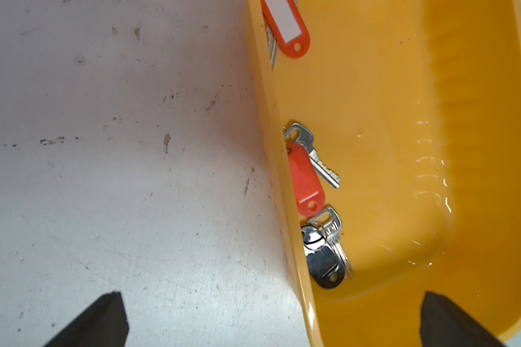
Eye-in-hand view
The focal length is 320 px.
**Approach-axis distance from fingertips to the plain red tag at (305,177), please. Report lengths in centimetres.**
11.1 cm

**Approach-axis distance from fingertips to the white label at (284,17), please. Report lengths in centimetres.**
15.5 cm

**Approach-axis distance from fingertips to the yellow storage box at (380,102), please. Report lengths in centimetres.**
15.4 cm

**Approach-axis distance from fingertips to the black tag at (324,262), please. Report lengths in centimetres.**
9.3 cm

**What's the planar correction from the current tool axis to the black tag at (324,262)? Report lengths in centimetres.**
right: 3.7 cm, then down: 8.2 cm

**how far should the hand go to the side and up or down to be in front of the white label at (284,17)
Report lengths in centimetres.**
right: 0.9 cm, then up: 5.8 cm

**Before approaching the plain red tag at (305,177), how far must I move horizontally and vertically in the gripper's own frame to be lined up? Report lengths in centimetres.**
right: 2.3 cm, then down: 2.9 cm

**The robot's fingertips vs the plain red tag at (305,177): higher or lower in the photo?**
lower

